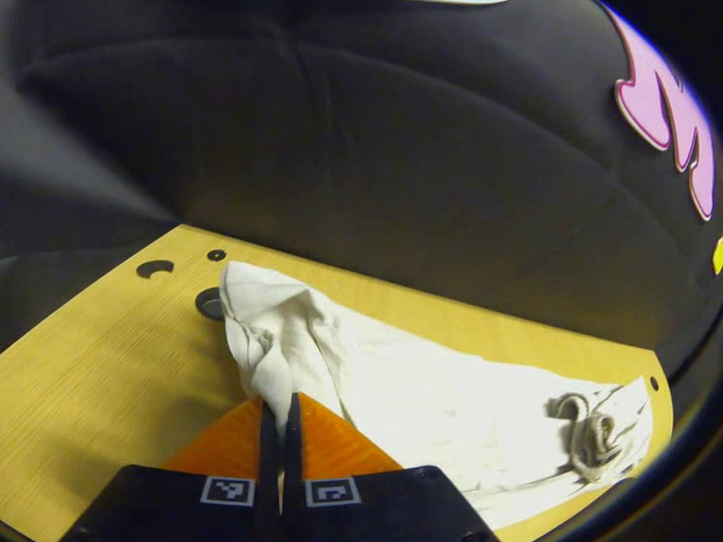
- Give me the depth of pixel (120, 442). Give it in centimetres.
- 11.5 centimetres
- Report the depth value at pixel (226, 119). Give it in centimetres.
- 22.5 centimetres
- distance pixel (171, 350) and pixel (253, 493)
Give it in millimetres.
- 188 millimetres
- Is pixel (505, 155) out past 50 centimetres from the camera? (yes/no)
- no
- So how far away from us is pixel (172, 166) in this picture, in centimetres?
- 27.1 centimetres
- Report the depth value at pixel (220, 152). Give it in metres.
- 0.256 metres
